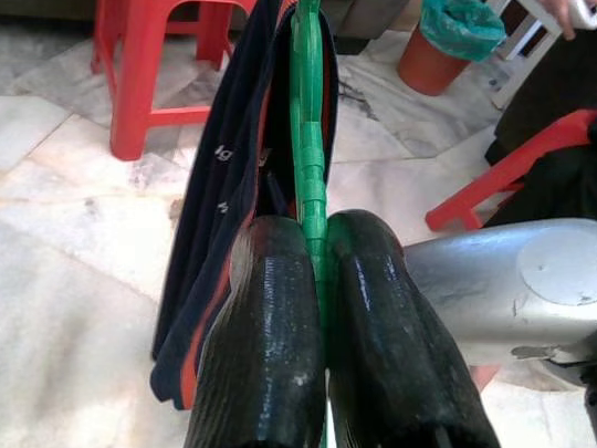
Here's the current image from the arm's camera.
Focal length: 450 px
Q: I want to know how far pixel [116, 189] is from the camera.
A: 949 millimetres
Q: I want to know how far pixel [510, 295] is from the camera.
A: 271 millimetres
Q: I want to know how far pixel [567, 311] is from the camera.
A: 257 millimetres
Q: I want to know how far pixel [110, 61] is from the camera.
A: 1031 millimetres
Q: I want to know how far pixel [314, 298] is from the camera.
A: 71 millimetres
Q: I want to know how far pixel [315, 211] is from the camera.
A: 99 millimetres
